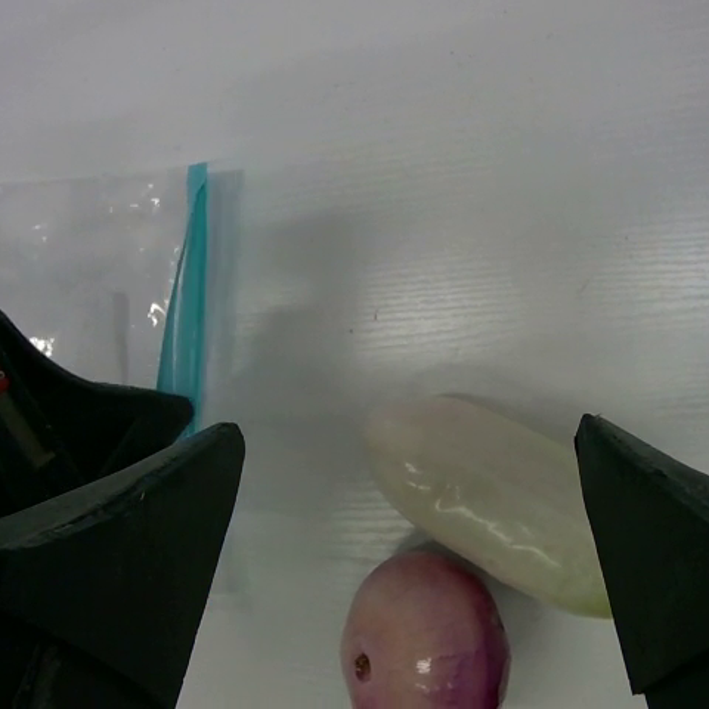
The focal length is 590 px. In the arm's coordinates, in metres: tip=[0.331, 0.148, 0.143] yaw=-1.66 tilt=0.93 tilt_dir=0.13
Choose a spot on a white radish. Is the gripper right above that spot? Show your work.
White radish: pixel (476, 479)
Where the gripper would land: (479, 411)
Error right in the picture ≈ 0.002 m
Error up in the picture ≈ -0.024 m
Picture right, in the arm's axes = (cos(yaw), sin(yaw)) = (cos(-1.66), sin(-1.66)) = (-0.089, -0.996)
Picture up, in the arm's axes = (-sin(yaw), cos(yaw)) = (0.996, -0.089)
Move = error right * picture right + error up * picture up = 0.002 * (-0.089, -0.996) + (-0.024) * (0.996, -0.089) = (-0.024, 0.000) m
New position = tip + move = (0.331, 0.148) + (-0.024, 0.000) = (0.307, 0.148) m
Distance to move = sqrt((-0.024)^2 + 0.000^2) = 0.024 m
Lined up (within 0.02 m)? 0.024 >= 0.02, so no
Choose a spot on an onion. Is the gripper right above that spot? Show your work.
Onion: pixel (423, 646)
Where the gripper would land: (479, 411)
Error right in the picture ≈ -0.016 m
Error up in the picture ≈ -0.083 m
Picture right, in the arm's axes = (cos(yaw), sin(yaw)) = (cos(-1.66), sin(-1.66)) = (-0.089, -0.996)
Picture up, in the arm's axes = (-sin(yaw), cos(yaw)) = (0.996, -0.089)
Move = error right * picture right + error up * picture up = -0.016 * (-0.089, -0.996) + (-0.083) * (0.996, -0.089) = (-0.081, 0.023) m
New position = tip + move = (0.331, 0.148) + (-0.081, 0.023) = (0.250, 0.171) m
Distance to move = sqrt((-0.081)^2 + 0.023^2) = 0.084 m
Lined up (within 0.02 m)? 0.084 >= 0.02, so no
